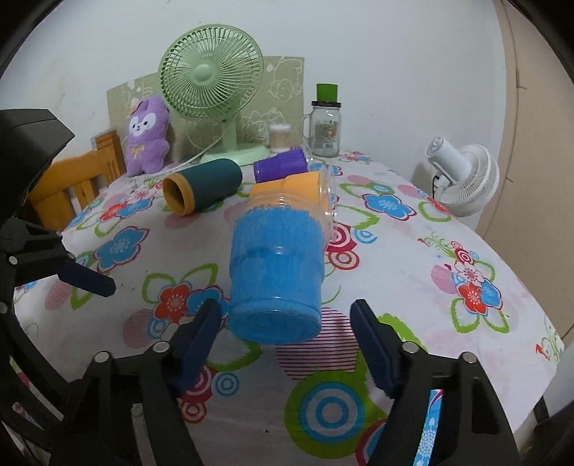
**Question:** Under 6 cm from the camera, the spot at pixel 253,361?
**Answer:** No.

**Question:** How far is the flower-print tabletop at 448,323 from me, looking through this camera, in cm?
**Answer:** Roughly 13.5 cm.

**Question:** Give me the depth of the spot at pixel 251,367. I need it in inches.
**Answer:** Roughly 4.8 in.

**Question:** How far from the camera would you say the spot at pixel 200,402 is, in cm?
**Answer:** Roughly 9.9 cm.

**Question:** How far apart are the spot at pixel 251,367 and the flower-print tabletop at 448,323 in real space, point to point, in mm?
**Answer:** Roughly 155 mm.

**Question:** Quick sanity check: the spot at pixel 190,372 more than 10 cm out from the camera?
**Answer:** No.

